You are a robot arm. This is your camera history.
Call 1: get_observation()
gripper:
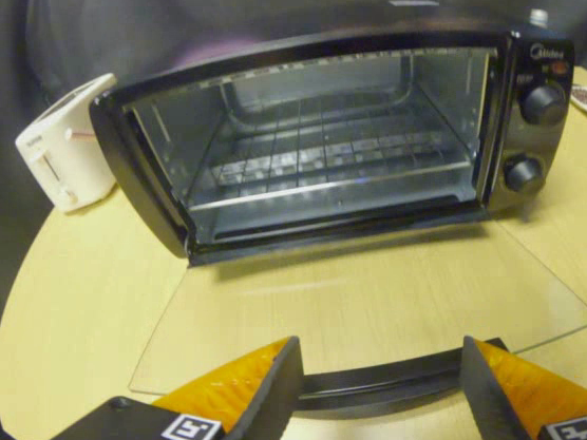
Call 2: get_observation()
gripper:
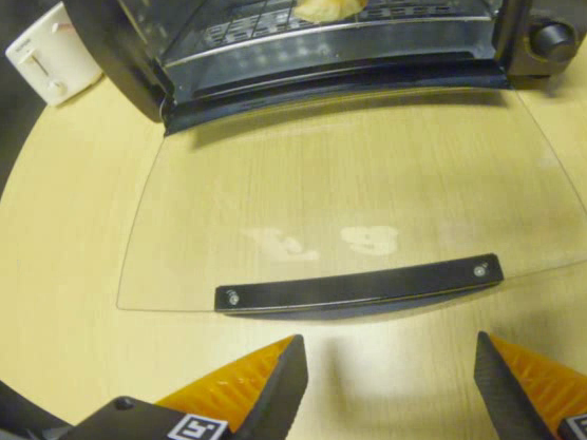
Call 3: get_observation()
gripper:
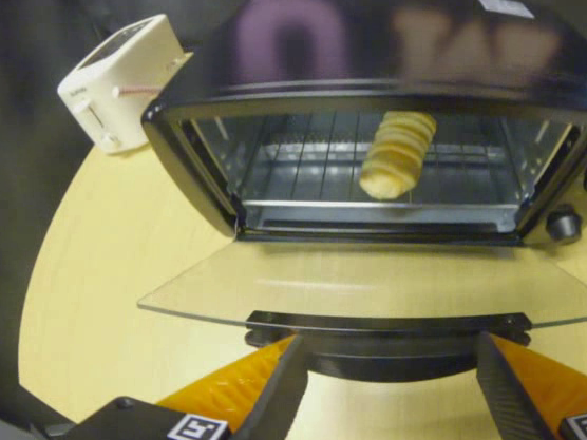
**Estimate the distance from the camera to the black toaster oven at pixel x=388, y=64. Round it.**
18 cm

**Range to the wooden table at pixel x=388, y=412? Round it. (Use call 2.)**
14 cm

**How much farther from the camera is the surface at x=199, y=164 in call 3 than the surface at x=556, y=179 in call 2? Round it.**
7 cm

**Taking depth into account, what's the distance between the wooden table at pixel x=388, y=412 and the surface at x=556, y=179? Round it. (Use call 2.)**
20 cm

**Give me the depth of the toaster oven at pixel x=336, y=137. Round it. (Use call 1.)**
37 cm

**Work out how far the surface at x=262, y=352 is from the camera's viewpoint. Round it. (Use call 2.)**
13 cm

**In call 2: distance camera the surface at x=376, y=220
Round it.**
20 cm

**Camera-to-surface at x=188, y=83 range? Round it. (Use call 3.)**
20 cm

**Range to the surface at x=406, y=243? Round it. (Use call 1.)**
30 cm

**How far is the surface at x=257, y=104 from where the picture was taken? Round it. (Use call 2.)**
25 cm

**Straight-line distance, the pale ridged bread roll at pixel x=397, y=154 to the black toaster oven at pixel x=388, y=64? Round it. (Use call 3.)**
10 cm

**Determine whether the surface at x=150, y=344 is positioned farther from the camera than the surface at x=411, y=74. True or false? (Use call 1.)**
False

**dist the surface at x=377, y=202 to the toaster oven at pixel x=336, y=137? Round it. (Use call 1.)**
12 cm

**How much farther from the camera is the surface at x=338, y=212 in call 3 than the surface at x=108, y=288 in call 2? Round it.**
9 cm

